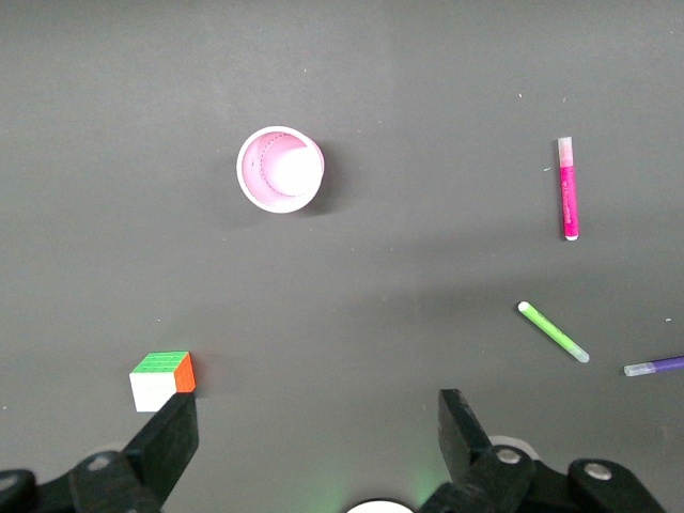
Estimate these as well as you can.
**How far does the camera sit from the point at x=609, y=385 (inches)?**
23.7 inches

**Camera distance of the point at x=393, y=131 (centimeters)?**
51.3 centimeters

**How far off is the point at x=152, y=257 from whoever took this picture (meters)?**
0.561 meters

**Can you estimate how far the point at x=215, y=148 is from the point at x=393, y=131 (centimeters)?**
22.5 centimeters

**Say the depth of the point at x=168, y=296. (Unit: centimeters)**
57.7 centimeters

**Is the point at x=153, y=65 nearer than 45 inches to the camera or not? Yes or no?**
Yes

